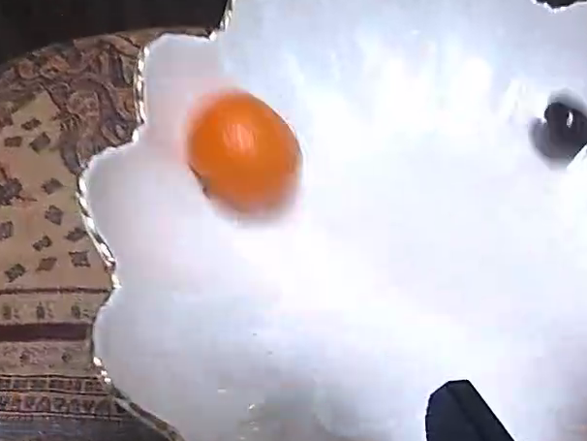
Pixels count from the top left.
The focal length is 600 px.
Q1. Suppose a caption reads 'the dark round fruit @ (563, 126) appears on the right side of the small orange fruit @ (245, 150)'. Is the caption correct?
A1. yes

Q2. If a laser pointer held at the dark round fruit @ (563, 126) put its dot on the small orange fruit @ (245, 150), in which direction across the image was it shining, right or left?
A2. left

